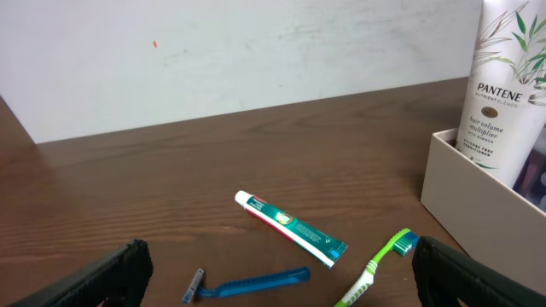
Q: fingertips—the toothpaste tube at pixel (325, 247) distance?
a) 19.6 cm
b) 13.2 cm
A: a
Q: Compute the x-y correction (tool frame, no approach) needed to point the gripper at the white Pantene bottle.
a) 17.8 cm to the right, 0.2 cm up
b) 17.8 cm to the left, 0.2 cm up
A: a
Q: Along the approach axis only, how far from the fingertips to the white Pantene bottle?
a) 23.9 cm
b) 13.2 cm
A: b
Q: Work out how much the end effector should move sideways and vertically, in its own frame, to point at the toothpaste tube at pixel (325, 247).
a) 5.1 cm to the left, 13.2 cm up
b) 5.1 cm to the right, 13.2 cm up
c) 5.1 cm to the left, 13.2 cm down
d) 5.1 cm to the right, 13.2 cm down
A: d
